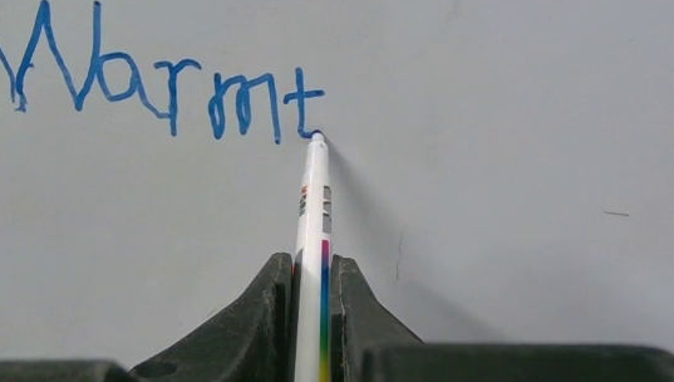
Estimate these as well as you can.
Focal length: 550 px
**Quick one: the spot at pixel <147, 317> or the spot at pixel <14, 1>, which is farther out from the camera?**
The spot at pixel <147, 317>

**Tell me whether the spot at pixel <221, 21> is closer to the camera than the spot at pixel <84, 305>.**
Yep

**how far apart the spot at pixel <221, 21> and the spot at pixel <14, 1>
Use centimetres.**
7.4 cm

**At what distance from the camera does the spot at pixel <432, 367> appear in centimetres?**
3.5 cm

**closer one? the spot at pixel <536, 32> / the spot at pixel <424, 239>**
The spot at pixel <536, 32>

